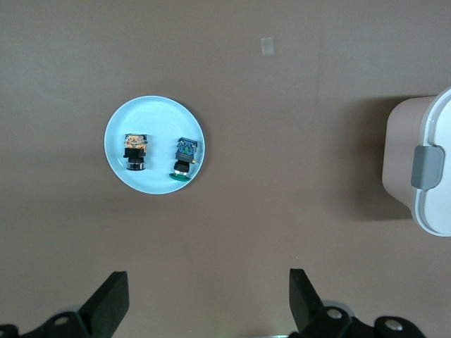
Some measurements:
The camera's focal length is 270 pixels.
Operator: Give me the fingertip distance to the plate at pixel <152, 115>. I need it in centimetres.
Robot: 40.3
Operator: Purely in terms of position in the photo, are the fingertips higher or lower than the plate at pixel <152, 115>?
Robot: lower
